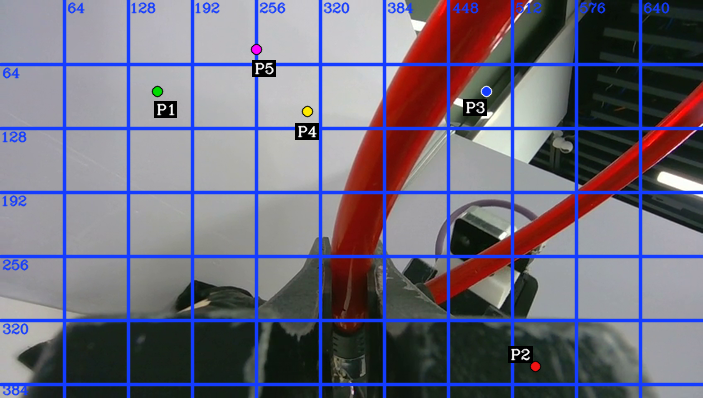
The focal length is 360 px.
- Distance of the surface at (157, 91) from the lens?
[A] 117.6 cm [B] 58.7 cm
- B
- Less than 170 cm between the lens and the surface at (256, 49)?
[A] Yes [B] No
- A
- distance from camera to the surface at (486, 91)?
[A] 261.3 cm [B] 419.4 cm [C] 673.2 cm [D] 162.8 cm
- D
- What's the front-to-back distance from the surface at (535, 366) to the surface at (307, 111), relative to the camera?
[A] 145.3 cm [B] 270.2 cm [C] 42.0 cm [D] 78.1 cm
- D
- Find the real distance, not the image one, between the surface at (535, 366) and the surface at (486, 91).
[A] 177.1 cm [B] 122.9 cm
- A
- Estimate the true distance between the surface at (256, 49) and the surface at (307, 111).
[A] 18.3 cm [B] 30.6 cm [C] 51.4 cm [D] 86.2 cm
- A
